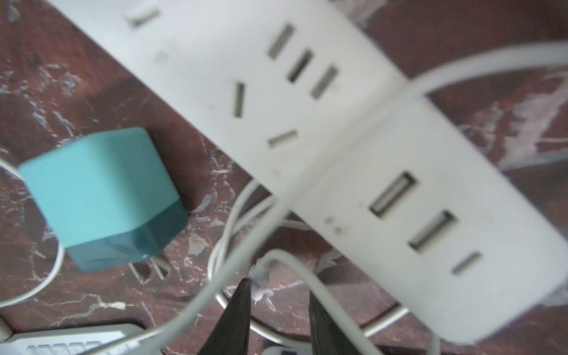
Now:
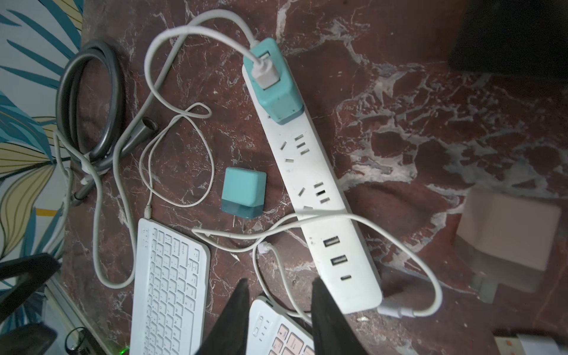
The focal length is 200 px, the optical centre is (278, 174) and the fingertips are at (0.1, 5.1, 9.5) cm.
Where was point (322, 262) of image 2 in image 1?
[388, 259]
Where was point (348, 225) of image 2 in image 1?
[428, 114]
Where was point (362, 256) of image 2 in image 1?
[494, 180]
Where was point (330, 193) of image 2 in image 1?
[332, 52]
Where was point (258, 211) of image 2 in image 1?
[176, 216]
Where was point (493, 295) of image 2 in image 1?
out of view
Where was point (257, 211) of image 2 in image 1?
[174, 219]
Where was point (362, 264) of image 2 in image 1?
[502, 207]
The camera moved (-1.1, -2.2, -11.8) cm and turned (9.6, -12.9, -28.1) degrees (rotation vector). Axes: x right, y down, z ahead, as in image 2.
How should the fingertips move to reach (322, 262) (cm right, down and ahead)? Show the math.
Match in image 1: (388, 259)
Lens distortion: small
Corrected for the turn = (388, 259) rotated by (-9.6, 12.9, 28.1) degrees = (391, 387)
Disparity in y = 387 - 262 = 125 px
Pixels from centre = 387 - 174 = 213 px
Depth = (focal length × move down - pixels from centre × move ahead) / disparity = (200 × (-2.2) - 213 × (-11.8)) / 125 = (-440 - (-2513.4)) / 125 = 2073.4 / 125 = 16.6 cm
Right of the camera ≈ 3.7 cm
Down from the camera ≈ 6.8 cm
Offset = (right, down, depth) - fingertips = (3.7, 6.8, 16.6) - (0.1, 5.1, 9.5) = (3.6, 1.7, 7.1) cm
If I closed now, would that point be between the fingertips? no
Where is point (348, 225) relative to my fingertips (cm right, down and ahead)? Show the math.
Match in image 1: (428, 114)
Lens distortion: small
Corrected for the turn = (428, 114) rotated by (-9.6, 12.9, 28.1) degrees = (518, 245)
Disparity in x = 518 - 348 = 170 px
Pixels from centre = 518 - 278 = 240 px
Depth = (focal length × move right - pixels from centre × move ahead) / disparity = (200 × (-1.1) - 240 × (-11.8)) / 170 = (-220 - (-2832)) / 170 = 2612 / 170 = 15.4 cm
Right of the camera ≈ 5.4 cm
Down from the camera ≈ 3.7 cm
Offset = (right, down, depth) - fingertips = (5.4, 3.7, 15.4) - (0.1, 5.1, 9.5) = (5.3, -1.4, 5.9) cm
If I closed now, would that point be between the fingertips? no
